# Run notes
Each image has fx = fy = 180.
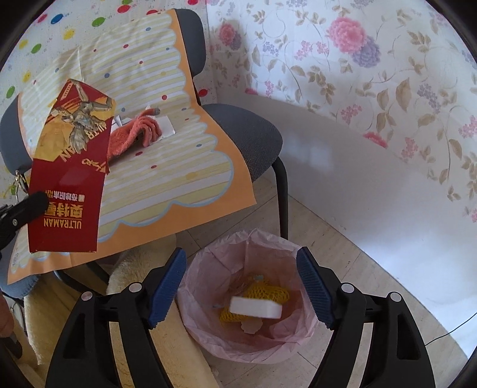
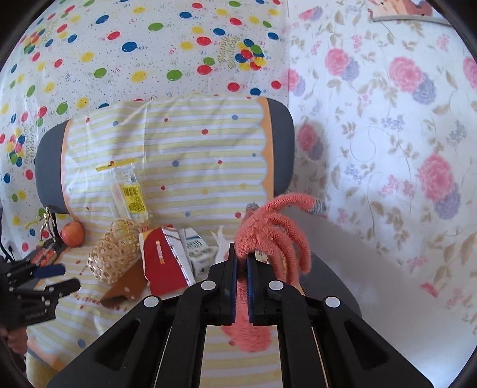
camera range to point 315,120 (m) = 0.587
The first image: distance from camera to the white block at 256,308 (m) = 0.362
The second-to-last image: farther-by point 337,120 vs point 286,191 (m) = 0.117
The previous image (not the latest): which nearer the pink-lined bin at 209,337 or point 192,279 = pink-lined bin at 209,337
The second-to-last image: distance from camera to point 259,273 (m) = 0.465
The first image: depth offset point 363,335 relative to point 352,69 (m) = 0.092
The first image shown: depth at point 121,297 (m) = 0.060
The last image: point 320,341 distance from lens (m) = 0.055
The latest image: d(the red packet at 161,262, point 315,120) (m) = 0.655
